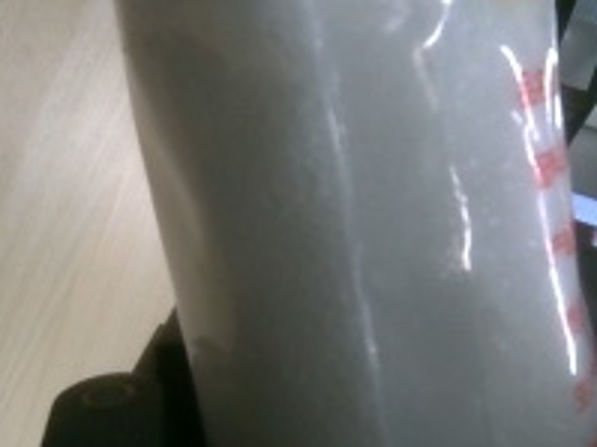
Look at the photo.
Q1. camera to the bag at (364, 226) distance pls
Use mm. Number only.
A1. 68

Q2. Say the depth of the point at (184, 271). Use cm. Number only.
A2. 7.5

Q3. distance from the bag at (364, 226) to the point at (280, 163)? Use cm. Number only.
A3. 1.1

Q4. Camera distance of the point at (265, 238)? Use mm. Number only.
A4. 69

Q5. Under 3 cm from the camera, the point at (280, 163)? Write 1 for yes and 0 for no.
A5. 0

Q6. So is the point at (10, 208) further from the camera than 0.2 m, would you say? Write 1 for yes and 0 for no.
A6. 1

